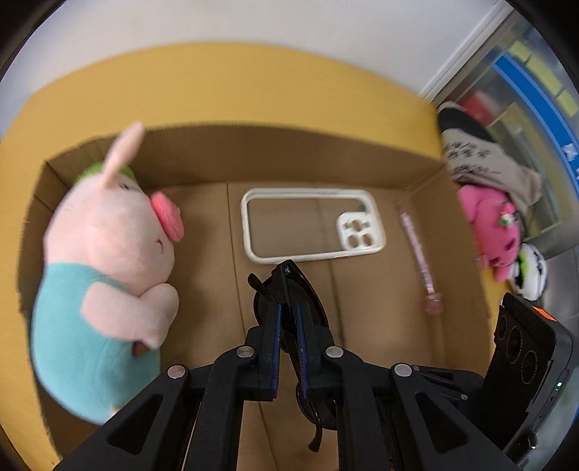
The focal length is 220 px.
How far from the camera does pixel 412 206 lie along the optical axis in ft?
0.94

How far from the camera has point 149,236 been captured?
0.11 m

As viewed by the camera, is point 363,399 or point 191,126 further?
point 191,126

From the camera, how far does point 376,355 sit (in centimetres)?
20.1

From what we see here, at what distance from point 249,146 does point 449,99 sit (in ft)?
2.86

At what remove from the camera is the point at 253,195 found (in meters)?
0.21

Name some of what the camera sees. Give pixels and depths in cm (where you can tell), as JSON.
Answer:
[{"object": "box", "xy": [290, 156], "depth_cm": 18.9}, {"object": "pink pen", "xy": [420, 254], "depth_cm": 25.2}, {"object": "pink plush", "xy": [496, 232]}, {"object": "phone case", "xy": [313, 225], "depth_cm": 22.1}, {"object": "sunglasses", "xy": [290, 286], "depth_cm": 12.8}, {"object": "pig", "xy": [109, 261], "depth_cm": 8.4}]

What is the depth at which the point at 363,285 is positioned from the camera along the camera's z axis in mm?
221

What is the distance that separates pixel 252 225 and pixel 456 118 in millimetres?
681

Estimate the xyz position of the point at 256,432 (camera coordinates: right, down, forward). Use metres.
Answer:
(-0.027, 0.162, 0.146)

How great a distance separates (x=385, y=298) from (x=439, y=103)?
82.8 centimetres

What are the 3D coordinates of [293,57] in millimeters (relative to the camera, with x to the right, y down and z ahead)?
(17, -448, 377)

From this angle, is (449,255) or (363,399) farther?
(449,255)

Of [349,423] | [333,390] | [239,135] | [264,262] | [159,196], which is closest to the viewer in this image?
[349,423]

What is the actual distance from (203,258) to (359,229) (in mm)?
160

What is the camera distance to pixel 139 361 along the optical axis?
88 mm

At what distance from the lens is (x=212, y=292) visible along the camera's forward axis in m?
0.18

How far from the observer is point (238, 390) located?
0.06 m
